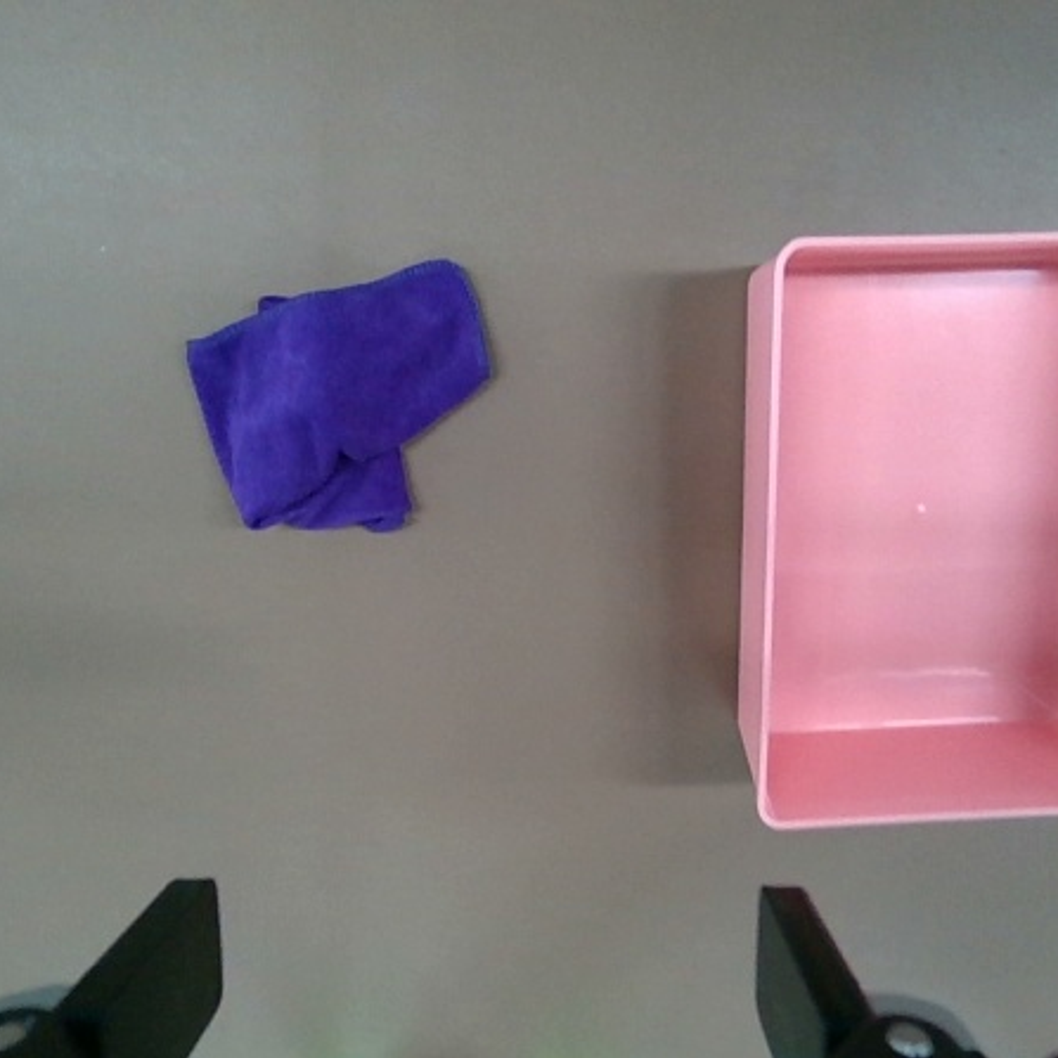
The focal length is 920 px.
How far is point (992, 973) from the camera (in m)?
0.679
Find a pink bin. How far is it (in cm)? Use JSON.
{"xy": [992, 415], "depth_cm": 55.6}
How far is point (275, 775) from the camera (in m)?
0.616
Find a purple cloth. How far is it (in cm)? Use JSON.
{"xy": [313, 391], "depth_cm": 51.0}
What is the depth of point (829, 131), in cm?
50.9
